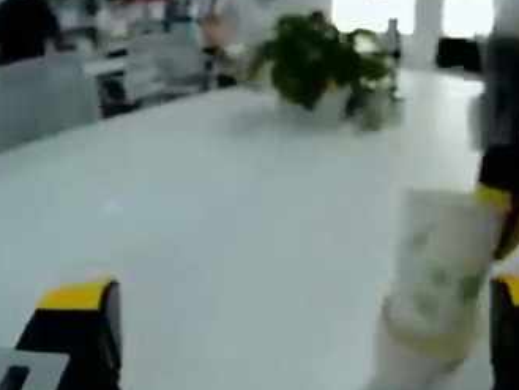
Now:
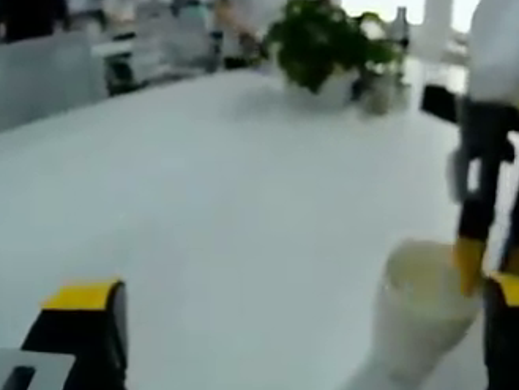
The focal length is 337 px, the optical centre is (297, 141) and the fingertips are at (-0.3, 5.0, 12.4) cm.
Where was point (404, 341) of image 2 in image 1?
[408, 363]
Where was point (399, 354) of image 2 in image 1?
[403, 376]
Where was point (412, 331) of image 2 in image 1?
[416, 352]
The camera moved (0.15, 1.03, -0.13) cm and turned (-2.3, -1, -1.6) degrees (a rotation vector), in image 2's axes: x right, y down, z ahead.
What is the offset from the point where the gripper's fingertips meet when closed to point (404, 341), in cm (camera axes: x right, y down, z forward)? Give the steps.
In image 1: (408, 363)
Lens distortion: too large to triangulate
Estimated depth ≈ 18.1 cm
Right of the camera ≈ 6.9 cm
Down from the camera ≈ 12.9 cm
Offset = (right, down, depth) − fingertips = (6.9, 12.9, 18.1) − (-0.3, 5.0, 12.4) = (7.2, 7.9, 5.7) cm
Would the fingertips close on that exact spot? no
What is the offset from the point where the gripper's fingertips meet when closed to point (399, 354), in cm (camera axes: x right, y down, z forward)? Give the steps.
In image 1: (403, 376)
Lens distortion: too large to triangulate
Estimated depth ≈ 19.0 cm
Right of the camera ≈ 7.0 cm
Down from the camera ≈ 14.6 cm
Offset = (right, down, depth) − fingertips = (7.0, 14.6, 19.0) − (-0.3, 5.0, 12.4) = (7.3, 9.6, 6.6) cm
Would the fingertips close on that exact spot? no
